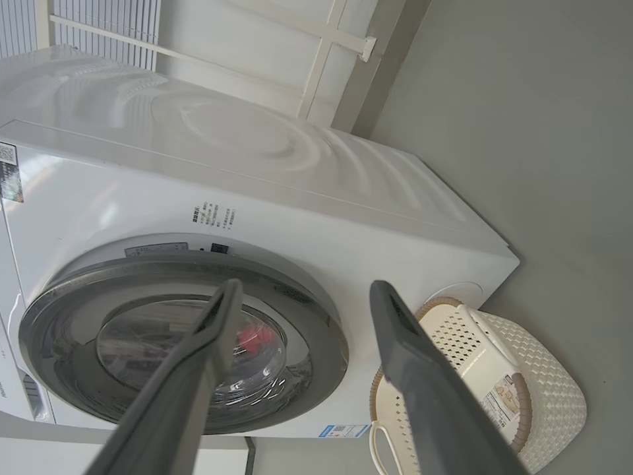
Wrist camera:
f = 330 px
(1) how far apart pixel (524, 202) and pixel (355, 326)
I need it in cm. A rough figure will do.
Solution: About 34cm.
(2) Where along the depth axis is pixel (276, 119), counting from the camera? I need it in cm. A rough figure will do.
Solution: About 63cm.
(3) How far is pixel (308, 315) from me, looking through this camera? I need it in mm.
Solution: About 424mm.
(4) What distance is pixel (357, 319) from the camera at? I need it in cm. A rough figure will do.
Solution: About 53cm.
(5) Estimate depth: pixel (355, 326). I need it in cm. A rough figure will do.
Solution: About 54cm.
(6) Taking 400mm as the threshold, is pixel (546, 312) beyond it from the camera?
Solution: Yes.
